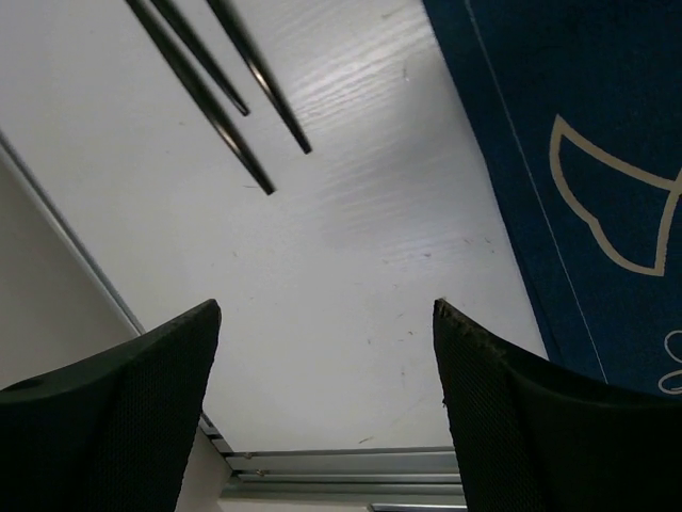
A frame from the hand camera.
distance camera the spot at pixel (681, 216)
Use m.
It's roughly 0.199 m from the lens.
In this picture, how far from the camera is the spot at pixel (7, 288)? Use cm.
Estimated at 34.2 cm.
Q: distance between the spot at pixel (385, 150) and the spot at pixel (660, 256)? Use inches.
I get 6.0 in.
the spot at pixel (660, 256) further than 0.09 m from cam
Yes
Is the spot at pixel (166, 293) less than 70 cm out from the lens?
Yes
